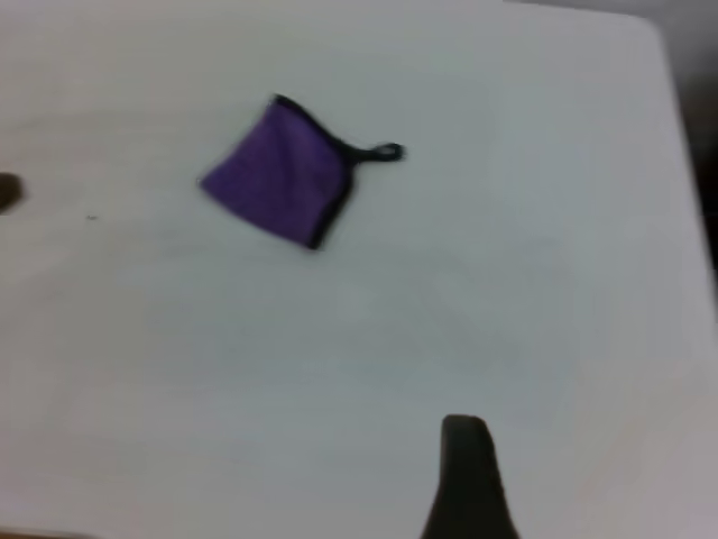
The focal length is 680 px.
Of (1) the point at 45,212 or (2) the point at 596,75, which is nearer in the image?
(1) the point at 45,212

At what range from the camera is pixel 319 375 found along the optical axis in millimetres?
501

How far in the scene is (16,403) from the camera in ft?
1.563

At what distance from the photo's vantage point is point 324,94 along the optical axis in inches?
25.24

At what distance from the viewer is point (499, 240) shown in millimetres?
570

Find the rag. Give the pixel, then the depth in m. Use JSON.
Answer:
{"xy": [282, 173], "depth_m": 0.590}

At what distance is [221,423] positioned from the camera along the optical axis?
0.479 meters

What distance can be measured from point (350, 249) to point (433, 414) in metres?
0.150

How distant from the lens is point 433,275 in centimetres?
54.9

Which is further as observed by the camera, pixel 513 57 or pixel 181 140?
pixel 513 57

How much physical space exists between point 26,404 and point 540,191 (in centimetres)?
43.9

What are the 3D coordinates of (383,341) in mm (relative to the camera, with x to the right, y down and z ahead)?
(23, 51, 518)

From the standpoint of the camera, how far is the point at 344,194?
1.911 feet

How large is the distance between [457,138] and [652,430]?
294 millimetres

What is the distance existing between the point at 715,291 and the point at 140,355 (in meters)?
0.455

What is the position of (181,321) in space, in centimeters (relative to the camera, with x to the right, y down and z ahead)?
(-12.9, 3.5, 51.5)

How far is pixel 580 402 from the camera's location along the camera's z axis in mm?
504

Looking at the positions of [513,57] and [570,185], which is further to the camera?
[513,57]
